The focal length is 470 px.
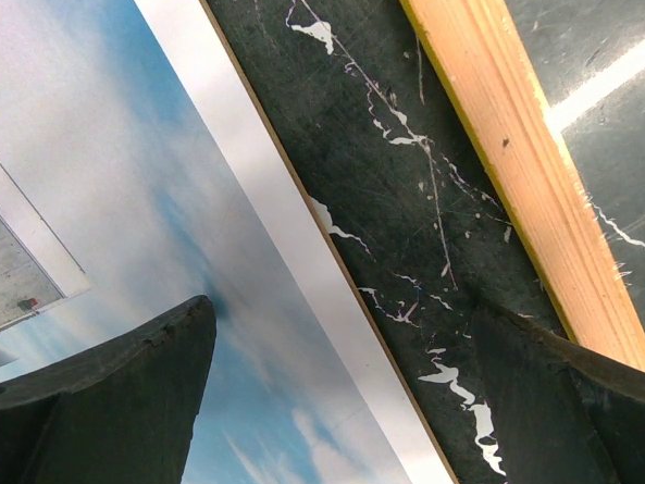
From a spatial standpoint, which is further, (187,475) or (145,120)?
(187,475)

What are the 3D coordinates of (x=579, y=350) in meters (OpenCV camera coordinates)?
(0.055, 0.023, 0.096)

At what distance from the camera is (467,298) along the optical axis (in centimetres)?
14.6

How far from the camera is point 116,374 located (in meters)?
0.089

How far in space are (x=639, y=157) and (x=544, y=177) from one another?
0.027m

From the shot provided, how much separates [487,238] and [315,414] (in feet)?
0.287

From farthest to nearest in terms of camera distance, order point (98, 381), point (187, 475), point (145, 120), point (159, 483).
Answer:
point (187, 475) > point (145, 120) > point (159, 483) > point (98, 381)

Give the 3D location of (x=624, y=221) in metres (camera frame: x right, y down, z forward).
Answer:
(0.088, -0.006, 0.131)

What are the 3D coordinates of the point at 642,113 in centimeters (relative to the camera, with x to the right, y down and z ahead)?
(8.5, -3.4, 11.9)

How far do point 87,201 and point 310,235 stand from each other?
0.219ft

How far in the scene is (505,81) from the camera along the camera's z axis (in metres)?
0.116

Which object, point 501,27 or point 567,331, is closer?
point 501,27

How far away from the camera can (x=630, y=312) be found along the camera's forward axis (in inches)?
5.51

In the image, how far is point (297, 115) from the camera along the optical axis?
0.129 meters

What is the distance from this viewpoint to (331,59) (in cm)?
12.2

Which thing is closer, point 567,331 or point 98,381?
point 98,381

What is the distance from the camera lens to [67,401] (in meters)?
0.074

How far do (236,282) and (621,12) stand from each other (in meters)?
0.127

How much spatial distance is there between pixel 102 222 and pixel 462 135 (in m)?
0.108

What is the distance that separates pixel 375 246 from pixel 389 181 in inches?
0.82

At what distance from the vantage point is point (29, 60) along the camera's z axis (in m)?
0.128

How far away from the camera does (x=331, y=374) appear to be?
161 millimetres

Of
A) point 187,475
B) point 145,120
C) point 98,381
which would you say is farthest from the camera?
point 187,475
